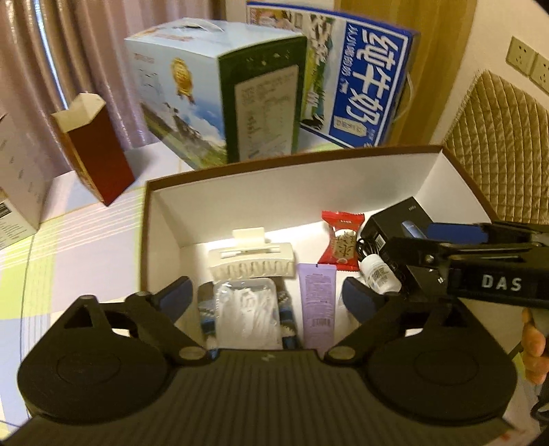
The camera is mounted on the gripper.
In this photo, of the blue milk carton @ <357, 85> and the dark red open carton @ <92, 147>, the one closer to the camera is the dark red open carton.
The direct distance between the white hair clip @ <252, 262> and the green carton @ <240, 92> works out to 167mm.
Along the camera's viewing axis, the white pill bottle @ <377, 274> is 234mm out.
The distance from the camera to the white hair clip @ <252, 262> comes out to 247mm.
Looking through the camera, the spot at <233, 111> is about 238mm away.
